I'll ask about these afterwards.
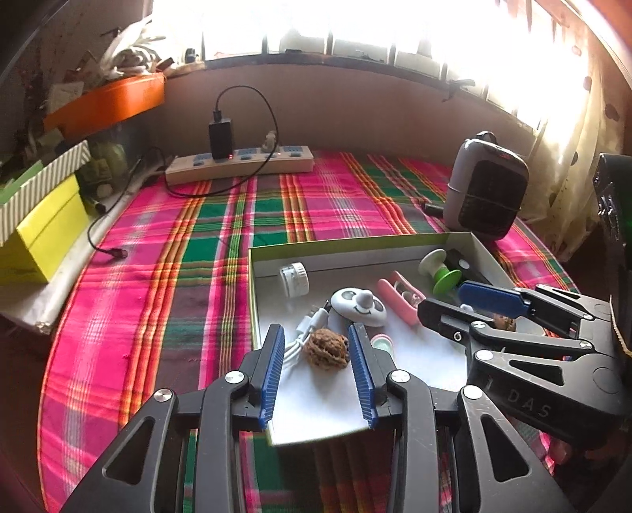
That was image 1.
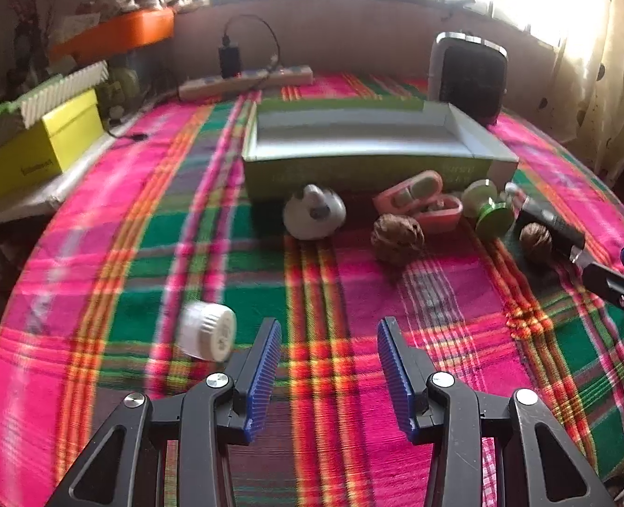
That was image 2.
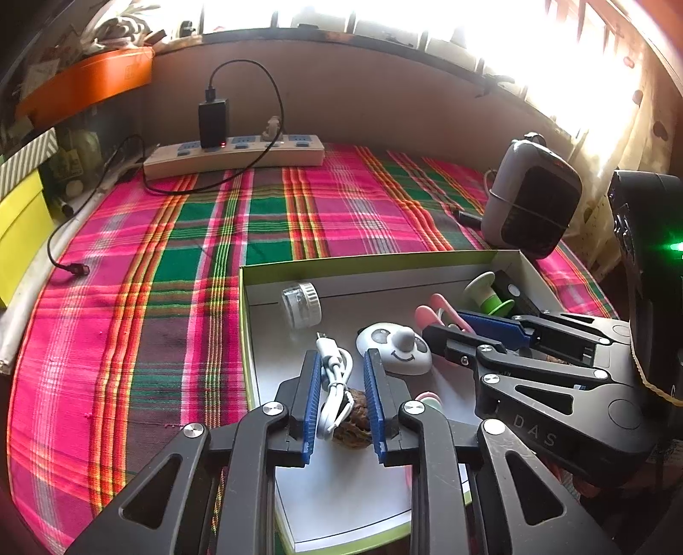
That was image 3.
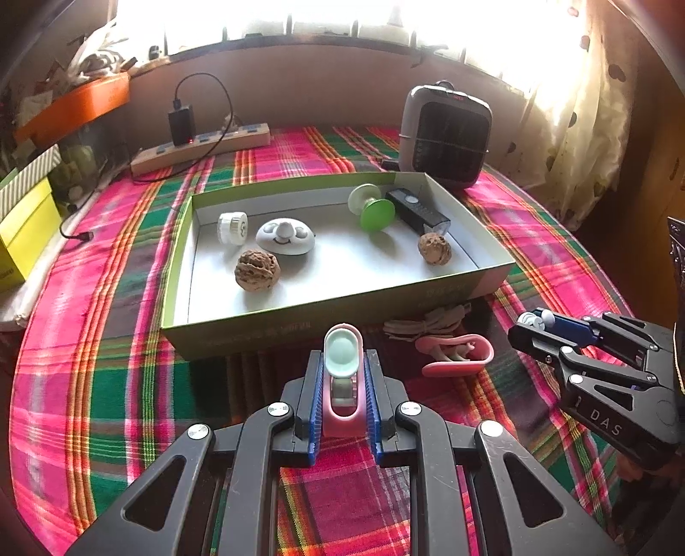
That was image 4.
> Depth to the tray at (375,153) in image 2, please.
It's roughly 18.9 centimetres from the lens.
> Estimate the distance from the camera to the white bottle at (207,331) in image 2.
Close to 11.3 centimetres.
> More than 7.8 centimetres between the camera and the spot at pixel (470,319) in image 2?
yes
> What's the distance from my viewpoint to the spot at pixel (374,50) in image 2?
The spot at pixel (374,50) in image 2 sits about 53.0 centimetres away.
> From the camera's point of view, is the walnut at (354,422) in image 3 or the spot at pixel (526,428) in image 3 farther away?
The walnut at (354,422) in image 3 sits farther back.
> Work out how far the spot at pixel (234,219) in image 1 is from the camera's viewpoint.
27.4 centimetres or so.
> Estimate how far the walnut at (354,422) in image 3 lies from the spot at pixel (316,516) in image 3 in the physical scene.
I'd say 5.3 centimetres.
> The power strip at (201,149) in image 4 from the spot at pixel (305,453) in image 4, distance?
Roughly 44.4 centimetres.
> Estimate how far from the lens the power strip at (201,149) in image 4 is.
That's 33.7 centimetres.
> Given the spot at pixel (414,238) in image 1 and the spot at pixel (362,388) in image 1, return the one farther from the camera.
I'd go with the spot at pixel (414,238) in image 1.
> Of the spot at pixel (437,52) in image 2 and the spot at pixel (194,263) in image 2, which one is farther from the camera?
It would be the spot at pixel (437,52) in image 2.
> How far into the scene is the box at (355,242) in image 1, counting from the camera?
I'd estimate 21.0 centimetres.
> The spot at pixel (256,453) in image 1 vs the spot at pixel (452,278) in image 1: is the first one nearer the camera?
yes
